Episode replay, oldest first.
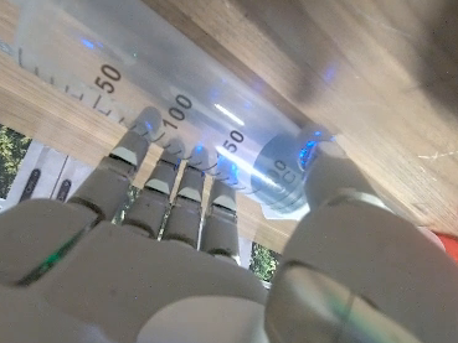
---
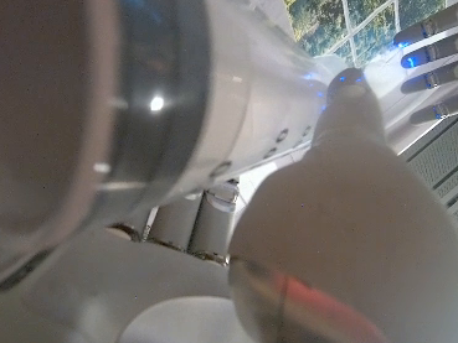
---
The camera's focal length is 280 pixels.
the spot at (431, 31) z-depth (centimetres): 26.6
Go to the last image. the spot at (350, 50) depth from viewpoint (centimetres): 67.4
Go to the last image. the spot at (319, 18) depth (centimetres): 60.6
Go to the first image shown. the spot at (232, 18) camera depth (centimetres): 13.1
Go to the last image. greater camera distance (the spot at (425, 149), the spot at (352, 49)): spot at (425, 149)
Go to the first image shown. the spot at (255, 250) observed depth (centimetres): 67.8
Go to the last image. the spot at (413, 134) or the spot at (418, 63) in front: spot at (418, 63)
